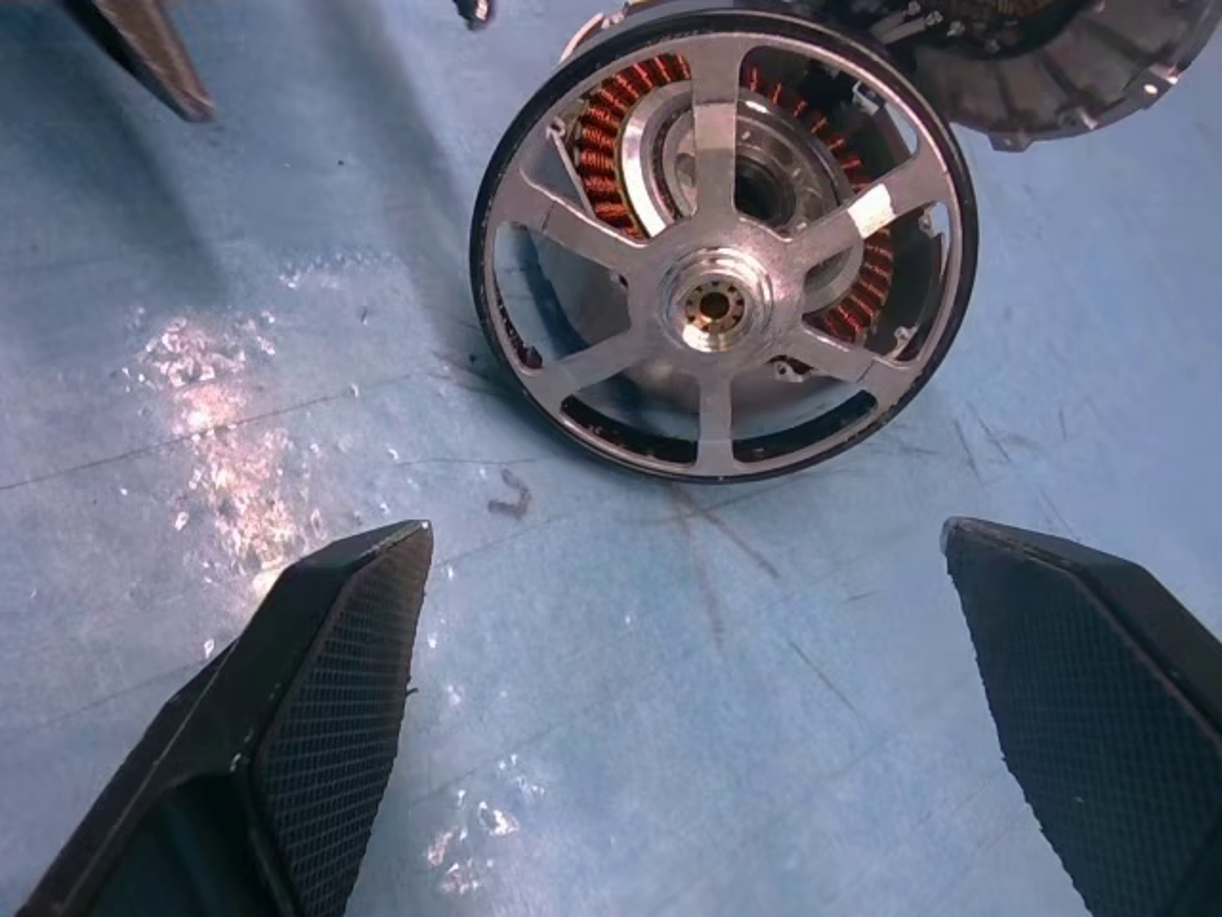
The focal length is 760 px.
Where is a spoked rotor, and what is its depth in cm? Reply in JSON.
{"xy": [722, 237], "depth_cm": 12.3}
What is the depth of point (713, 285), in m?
0.127
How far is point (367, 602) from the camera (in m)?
0.080
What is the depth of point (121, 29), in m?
0.102
